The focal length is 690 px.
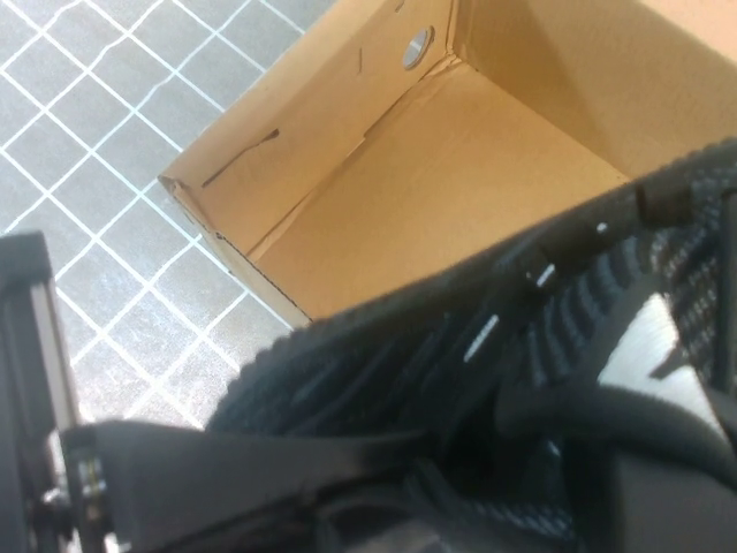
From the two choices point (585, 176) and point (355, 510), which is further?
point (585, 176)

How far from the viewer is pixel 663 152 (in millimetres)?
388

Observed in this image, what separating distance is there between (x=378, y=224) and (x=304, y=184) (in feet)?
0.17

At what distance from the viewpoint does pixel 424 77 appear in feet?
1.50

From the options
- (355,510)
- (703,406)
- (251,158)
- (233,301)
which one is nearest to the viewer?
(703,406)

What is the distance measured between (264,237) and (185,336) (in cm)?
7.6

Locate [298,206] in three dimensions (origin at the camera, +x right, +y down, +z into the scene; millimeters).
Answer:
(-38, -49, 435)

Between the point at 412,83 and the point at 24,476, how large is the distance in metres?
0.38

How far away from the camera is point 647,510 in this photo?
0.08m

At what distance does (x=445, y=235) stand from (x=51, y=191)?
0.837ft

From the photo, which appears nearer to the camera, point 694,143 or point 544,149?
point 694,143

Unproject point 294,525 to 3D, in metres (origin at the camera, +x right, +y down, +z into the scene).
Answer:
(-0.013, 0.047, 0.137)

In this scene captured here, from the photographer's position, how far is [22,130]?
0.47 metres

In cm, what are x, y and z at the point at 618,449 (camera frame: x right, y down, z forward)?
(3.3, 2.1, 8.9)

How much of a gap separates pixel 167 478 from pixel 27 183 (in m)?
0.39

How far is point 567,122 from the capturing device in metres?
0.43

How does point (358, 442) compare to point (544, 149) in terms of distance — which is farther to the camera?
point (544, 149)

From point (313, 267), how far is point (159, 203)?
4.32 inches

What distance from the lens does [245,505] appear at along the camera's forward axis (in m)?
0.13

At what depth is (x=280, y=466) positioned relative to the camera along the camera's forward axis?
0.14m

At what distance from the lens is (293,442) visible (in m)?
0.14

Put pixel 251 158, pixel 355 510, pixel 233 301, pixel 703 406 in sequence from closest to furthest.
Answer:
1. pixel 703 406
2. pixel 355 510
3. pixel 251 158
4. pixel 233 301

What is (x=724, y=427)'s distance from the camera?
0.09 metres
